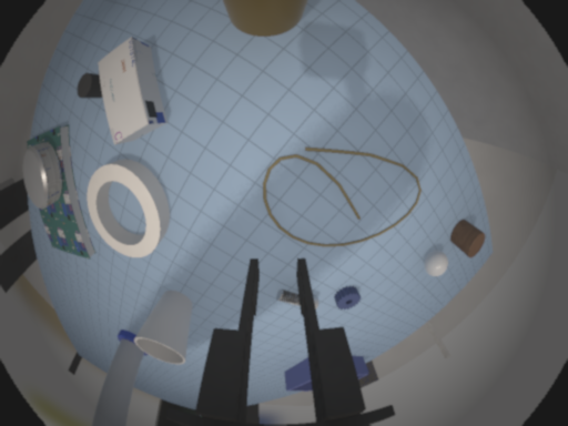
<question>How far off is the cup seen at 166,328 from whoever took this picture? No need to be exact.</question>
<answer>18 centimetres</answer>
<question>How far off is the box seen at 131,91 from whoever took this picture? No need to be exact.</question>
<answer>10 centimetres</answer>
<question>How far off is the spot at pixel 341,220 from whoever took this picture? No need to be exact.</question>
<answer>21 centimetres</answer>
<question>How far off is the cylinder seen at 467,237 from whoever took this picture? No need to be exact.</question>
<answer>20 centimetres</answer>
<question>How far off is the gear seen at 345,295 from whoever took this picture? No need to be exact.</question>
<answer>24 centimetres</answer>
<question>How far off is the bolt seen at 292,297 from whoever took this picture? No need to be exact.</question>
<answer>23 centimetres</answer>
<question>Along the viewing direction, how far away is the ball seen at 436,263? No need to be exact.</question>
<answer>22 centimetres</answer>
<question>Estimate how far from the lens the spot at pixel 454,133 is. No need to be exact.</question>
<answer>17 centimetres</answer>
